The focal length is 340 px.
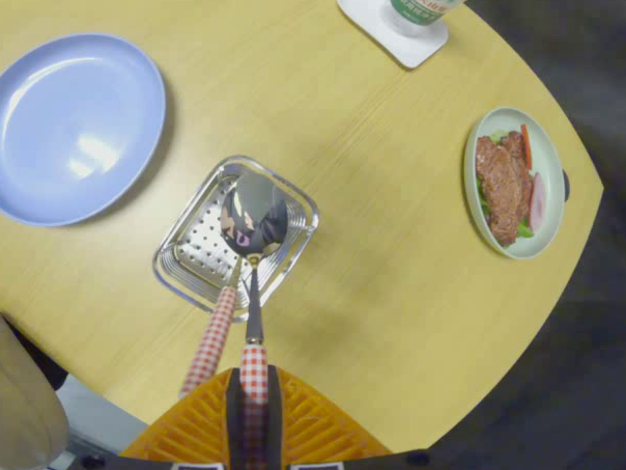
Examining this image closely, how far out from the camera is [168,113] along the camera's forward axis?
287 mm

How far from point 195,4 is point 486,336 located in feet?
1.926

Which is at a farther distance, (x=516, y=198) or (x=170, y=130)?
(x=516, y=198)

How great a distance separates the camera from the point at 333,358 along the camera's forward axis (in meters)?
0.350

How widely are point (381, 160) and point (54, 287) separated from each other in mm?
371

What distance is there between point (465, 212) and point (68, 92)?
17.94 inches

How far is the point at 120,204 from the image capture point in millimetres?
281

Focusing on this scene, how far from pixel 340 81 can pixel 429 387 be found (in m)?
0.432

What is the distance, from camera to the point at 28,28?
8.69 inches

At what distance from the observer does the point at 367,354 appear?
358mm

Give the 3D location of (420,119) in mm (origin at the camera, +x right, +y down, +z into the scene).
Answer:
(125, -147, 351)

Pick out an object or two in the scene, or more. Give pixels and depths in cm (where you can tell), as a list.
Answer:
- wire cutlery holder (189, 261)
- matching fork (210, 343): 14.5 cm
- empty blue plate (67, 127): 25.0 cm
- checked-handled spoon (253, 268)

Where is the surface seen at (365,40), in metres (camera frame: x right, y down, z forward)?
(0.070, -0.254, 0.329)

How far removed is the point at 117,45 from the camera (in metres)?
0.239

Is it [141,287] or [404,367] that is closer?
[141,287]

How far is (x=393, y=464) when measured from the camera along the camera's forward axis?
2.49 inches

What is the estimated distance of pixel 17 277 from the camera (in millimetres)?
253

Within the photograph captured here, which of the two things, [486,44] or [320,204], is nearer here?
[320,204]
